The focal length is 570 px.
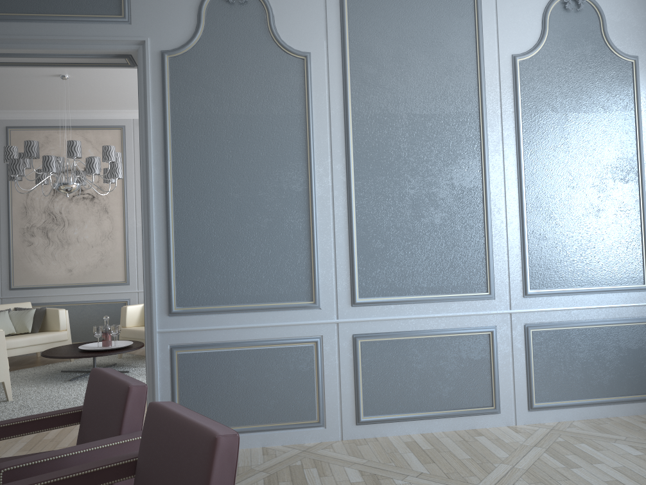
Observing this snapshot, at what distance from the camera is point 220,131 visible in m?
3.13

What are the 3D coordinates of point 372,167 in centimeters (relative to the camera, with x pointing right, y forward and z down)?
(28, 324, -43)

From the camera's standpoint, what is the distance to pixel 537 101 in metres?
3.39

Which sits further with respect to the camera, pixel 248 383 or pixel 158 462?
pixel 248 383

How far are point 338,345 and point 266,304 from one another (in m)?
0.46

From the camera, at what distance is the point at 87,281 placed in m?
6.50

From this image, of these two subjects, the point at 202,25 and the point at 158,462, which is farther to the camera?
the point at 202,25

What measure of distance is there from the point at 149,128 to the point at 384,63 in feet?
4.50

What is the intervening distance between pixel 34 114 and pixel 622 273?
6109 millimetres

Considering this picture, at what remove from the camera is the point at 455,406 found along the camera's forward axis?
10.8 feet

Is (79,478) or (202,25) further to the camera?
(202,25)

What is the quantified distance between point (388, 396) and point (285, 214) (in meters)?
1.18

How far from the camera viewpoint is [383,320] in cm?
324

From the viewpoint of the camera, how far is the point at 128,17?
10.1 ft

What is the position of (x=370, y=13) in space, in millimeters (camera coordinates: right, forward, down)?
(276, 3257, -1321)

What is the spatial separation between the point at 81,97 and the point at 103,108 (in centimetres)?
44

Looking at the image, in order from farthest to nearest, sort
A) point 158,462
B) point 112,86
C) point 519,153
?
1. point 112,86
2. point 519,153
3. point 158,462

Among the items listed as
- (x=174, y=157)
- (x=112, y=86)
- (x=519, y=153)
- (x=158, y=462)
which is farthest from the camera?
(x=112, y=86)

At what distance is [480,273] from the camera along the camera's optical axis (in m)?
3.32

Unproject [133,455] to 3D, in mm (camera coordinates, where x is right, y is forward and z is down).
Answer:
(-572, 1735, 644)

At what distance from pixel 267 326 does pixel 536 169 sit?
1826mm

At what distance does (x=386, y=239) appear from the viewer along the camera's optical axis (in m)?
3.25

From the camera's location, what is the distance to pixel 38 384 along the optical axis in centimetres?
486
